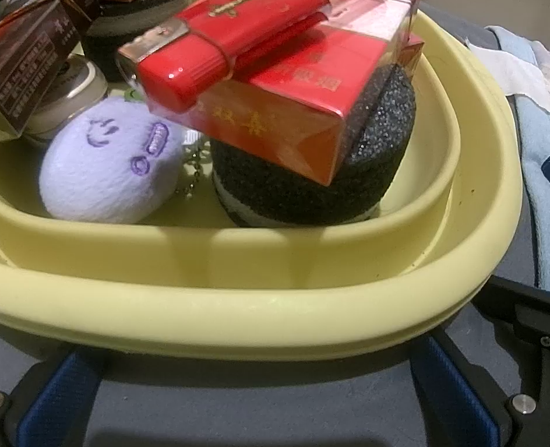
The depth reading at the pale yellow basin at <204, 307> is 3.0 inches.
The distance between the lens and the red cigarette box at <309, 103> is 2.6 inches.
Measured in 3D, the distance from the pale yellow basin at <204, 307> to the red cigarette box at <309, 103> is 1.9 inches.
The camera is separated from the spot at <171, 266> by 3.8 inches.
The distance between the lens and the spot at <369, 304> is 3.2 inches.
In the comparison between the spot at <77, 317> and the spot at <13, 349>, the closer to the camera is the spot at <77, 317>.
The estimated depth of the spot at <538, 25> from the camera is 52.7 inches.
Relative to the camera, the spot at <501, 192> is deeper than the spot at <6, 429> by 1.9 inches.
